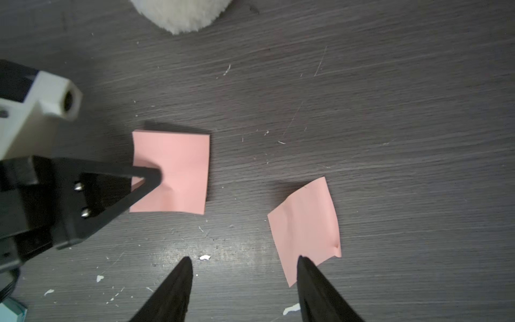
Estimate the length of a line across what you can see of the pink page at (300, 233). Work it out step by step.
Actual span ≈ 6.7 cm
Opposite edges: (274, 242), (337, 221)
Span in pixels = √((337 − 274)² + (242 − 221)²) = 66 px
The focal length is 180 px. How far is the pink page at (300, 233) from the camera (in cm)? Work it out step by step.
Depth = focal length × actual span ÷ span in pixels = 180 × 6.7 ÷ 66 = 18.3 cm
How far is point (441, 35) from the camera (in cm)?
16.7
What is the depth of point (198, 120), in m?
0.20
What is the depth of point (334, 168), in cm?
18.4
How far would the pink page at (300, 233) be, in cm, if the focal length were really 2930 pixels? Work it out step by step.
Depth = focal length × actual span ÷ span in pixels = 2930 × 6.7 ÷ 66 = 297.4 cm
